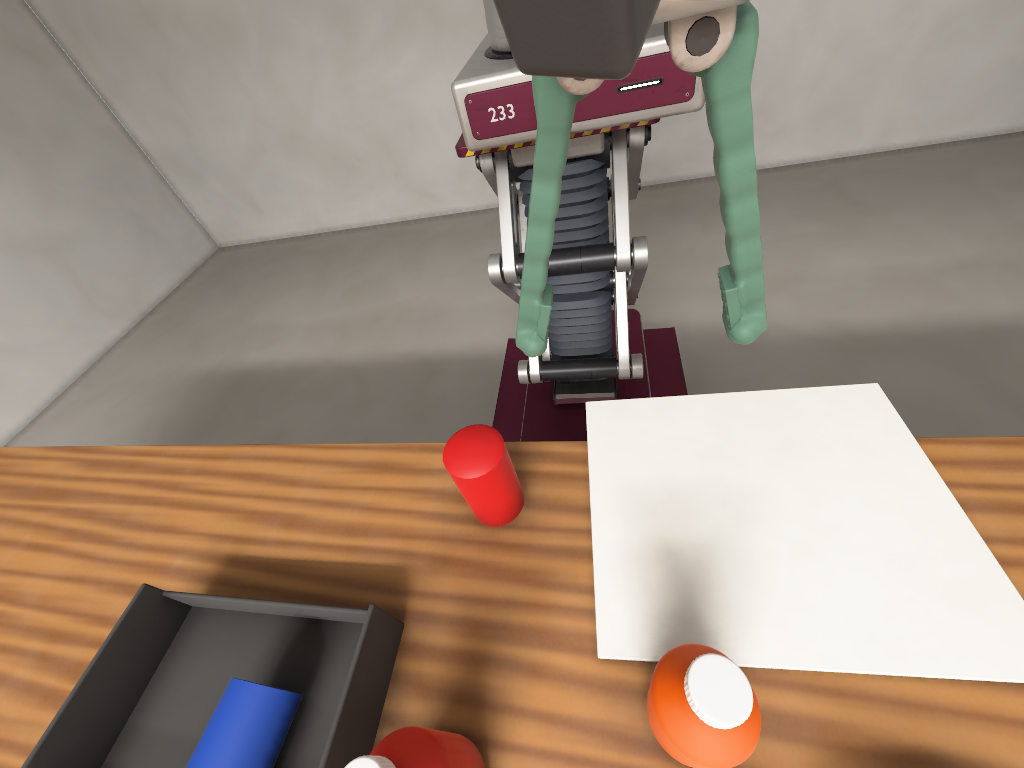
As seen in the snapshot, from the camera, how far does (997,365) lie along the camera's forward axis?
46.92 inches

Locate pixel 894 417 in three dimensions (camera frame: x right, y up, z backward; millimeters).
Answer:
(346, -30, -376)

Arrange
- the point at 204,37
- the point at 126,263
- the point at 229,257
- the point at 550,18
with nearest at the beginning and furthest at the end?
the point at 550,18, the point at 204,37, the point at 126,263, the point at 229,257

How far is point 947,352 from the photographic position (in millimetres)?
1252

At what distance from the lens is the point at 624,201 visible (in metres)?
0.636

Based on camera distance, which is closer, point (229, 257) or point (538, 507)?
point (538, 507)

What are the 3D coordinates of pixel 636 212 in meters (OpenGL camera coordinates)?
(0.647, 0.892, -2.165)

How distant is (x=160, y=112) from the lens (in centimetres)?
235.8

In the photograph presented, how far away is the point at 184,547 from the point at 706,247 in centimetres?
200.7

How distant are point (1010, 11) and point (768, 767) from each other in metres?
2.892

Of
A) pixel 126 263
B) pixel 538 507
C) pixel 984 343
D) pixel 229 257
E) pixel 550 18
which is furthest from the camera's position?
pixel 229 257

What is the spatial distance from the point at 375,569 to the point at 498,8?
409mm

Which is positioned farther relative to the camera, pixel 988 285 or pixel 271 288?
pixel 271 288

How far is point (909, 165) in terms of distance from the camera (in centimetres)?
195.0

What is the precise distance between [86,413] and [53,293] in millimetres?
691

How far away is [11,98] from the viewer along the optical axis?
1.981 meters

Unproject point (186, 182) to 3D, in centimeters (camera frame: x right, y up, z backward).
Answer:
(-208.2, 128.9, -266.2)

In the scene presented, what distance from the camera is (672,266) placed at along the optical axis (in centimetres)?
180.1

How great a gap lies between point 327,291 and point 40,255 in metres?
1.350

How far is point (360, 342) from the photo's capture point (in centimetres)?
189.0

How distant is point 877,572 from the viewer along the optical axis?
0.301m

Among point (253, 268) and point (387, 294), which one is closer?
point (387, 294)

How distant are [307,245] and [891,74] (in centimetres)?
318.9
